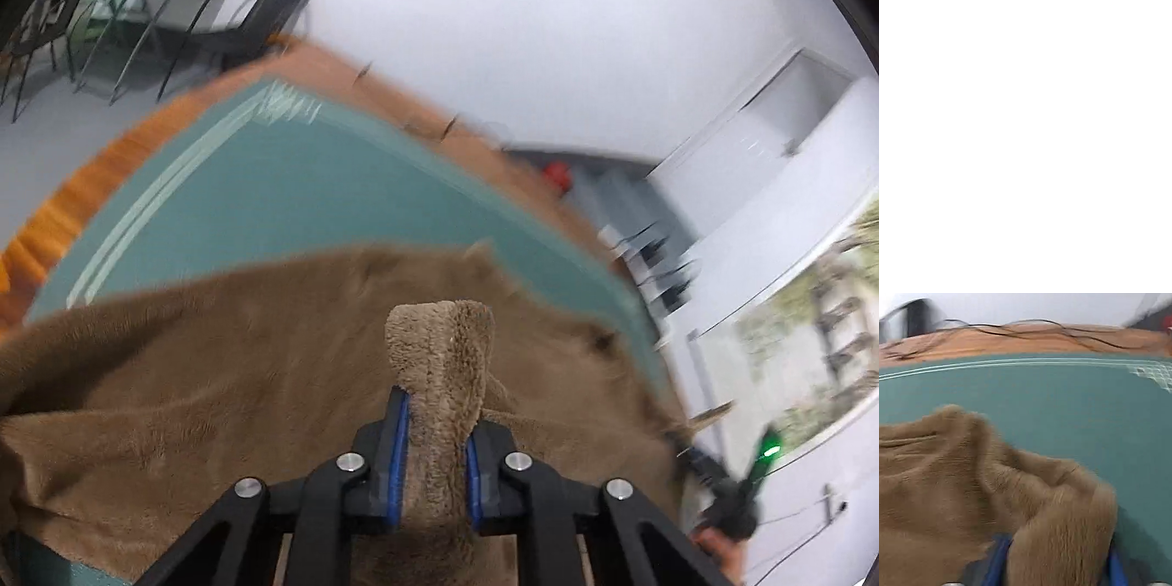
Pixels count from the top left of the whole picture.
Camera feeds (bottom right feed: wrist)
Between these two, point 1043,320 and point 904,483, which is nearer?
point 904,483

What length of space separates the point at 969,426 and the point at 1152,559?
16.4cm

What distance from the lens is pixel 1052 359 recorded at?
15.66 inches

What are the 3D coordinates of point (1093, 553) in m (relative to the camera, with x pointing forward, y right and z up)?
(0.104, 0.029, -0.049)

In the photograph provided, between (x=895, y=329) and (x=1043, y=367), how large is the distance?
7.123 ft

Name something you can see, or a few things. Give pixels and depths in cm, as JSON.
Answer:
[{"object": "green mat", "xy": [1097, 408], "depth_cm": 28.3}]

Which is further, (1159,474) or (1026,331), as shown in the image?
(1026,331)

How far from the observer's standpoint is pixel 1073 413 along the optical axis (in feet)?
0.913

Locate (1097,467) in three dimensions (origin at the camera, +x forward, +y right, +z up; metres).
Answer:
(0.215, 0.060, -0.023)

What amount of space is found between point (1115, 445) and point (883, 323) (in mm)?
2413

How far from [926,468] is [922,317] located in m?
2.043

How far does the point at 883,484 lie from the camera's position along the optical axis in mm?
185

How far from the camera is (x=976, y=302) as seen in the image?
179.5 cm

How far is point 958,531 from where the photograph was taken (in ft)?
0.497

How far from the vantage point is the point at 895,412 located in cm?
32.7

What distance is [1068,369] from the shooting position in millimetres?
363

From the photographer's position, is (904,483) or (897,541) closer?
(897,541)

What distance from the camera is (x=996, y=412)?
11.59 inches
